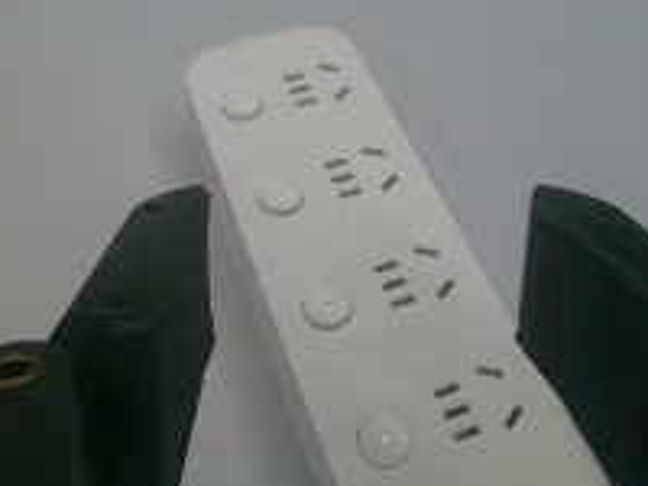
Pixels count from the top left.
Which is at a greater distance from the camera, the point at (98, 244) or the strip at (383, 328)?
The point at (98, 244).
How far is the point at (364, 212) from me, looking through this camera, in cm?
Roughly 22.9 centimeters.
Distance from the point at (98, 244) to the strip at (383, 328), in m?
Roughly 0.110 meters.
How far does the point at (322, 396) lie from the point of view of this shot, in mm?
Roughly 198 millimeters.
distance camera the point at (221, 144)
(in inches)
Roughly 9.4 inches.
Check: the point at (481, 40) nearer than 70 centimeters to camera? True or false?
True.
